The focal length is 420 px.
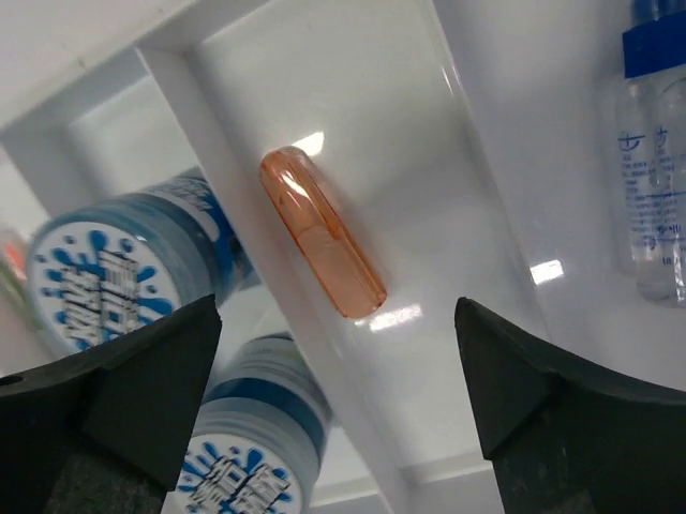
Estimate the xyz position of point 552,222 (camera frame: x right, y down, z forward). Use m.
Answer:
(0.088, -0.014, 0.183)

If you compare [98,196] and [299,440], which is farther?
[98,196]

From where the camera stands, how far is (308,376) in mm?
200

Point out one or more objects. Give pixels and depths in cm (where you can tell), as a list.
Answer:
- orange capsule (322, 248): 19.3 cm
- clear blue-capped bottle (655, 161)

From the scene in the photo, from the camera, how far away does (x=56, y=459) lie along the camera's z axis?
0.069 metres

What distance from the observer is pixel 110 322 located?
0.152 meters

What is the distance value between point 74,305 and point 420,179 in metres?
0.145

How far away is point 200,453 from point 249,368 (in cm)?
4.2

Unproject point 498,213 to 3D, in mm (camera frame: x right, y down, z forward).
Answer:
(65, -18, 186)

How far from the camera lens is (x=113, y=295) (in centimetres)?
14.7

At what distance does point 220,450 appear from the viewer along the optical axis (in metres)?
0.165

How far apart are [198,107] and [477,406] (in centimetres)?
16.2

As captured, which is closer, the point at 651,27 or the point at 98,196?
the point at 651,27

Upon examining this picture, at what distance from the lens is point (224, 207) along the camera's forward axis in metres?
0.174

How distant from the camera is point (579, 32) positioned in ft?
0.520

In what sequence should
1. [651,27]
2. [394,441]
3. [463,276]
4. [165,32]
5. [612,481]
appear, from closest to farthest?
[612,481], [651,27], [165,32], [463,276], [394,441]

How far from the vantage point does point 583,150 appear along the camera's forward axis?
172mm

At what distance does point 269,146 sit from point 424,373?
0.137 meters
